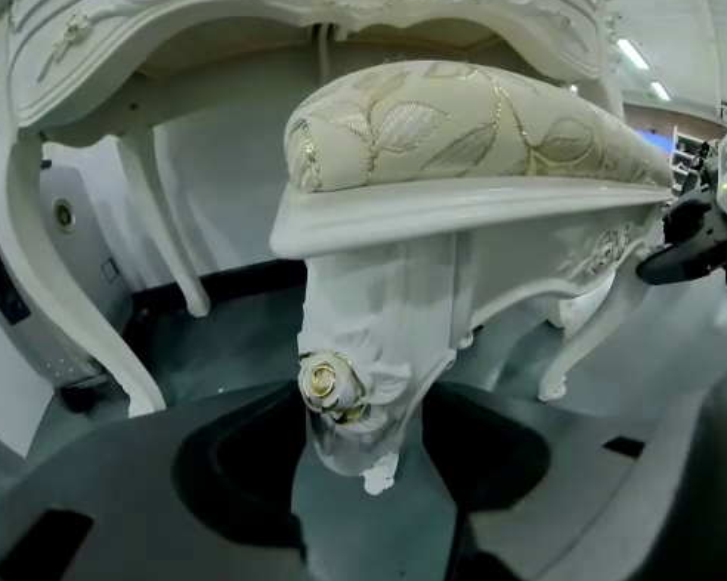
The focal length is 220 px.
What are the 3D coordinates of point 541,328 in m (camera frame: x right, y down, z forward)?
(0.448, 0.104, 0.477)

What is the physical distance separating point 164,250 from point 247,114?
0.391 metres

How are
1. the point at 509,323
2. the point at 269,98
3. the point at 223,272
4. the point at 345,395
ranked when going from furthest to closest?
the point at 223,272 > the point at 509,323 > the point at 269,98 > the point at 345,395

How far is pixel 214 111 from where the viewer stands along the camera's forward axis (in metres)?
0.371

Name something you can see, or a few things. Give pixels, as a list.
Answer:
- seat (478, 126)

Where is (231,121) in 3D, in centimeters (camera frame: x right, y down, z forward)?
(-31.5, -39.4, 39.8)

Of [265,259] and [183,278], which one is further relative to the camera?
[265,259]

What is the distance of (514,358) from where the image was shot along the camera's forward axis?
1.409 feet

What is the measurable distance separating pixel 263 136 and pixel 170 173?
270 millimetres

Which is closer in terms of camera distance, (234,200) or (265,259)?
(234,200)

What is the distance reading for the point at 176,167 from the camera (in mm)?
422

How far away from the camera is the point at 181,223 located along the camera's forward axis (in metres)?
0.506

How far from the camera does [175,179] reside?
1.436ft

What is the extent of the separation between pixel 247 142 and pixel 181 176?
20.3 centimetres

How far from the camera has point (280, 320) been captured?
0.584 metres

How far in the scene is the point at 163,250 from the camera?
444 millimetres

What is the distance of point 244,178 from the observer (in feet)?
1.611

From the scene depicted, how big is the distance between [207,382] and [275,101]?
66.3cm
